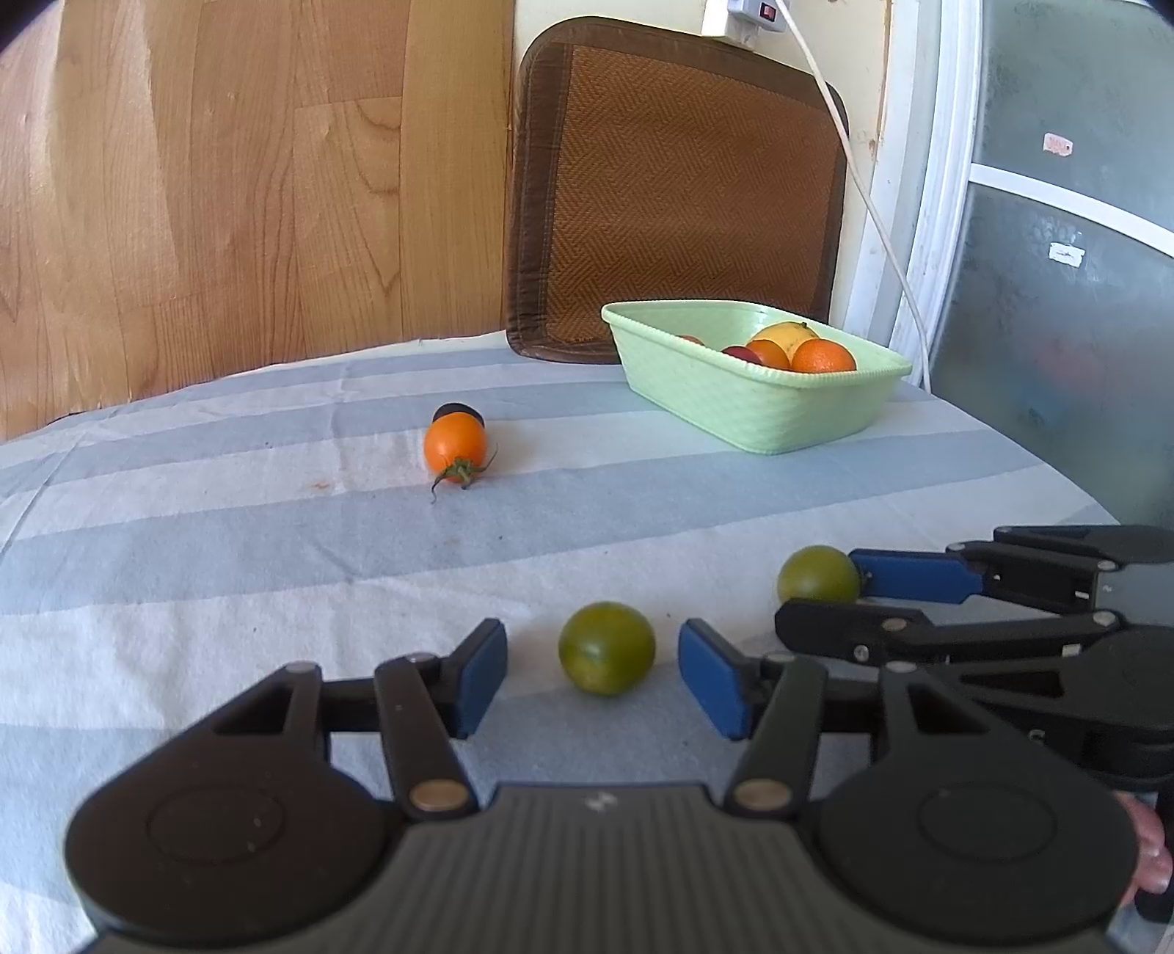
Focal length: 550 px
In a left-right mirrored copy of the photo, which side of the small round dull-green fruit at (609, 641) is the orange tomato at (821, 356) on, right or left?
Left

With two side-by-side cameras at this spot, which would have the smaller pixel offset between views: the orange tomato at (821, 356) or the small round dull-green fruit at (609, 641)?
The orange tomato

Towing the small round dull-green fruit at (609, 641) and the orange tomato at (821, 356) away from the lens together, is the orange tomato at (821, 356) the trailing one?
No

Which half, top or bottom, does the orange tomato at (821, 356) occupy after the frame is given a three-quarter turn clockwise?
Top

